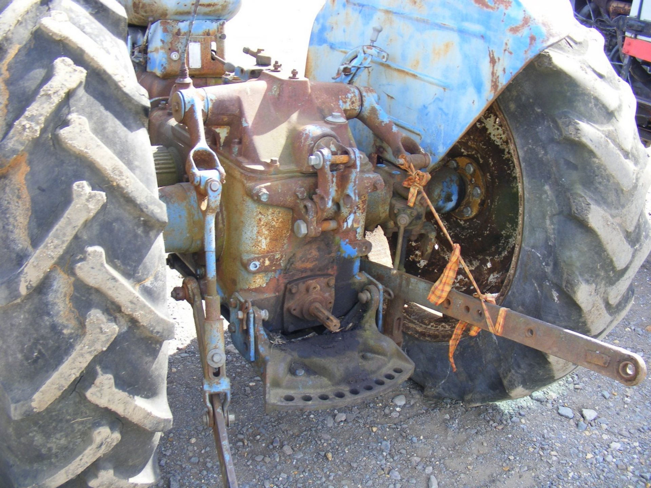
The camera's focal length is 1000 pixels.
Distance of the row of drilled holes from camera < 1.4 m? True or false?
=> false
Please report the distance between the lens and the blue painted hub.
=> 3.29 m.
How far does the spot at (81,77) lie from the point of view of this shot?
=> 2.23 m from the camera.
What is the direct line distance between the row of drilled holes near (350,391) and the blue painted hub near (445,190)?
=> My estimate is 0.83 m.
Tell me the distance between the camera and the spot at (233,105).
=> Around 2.70 m.
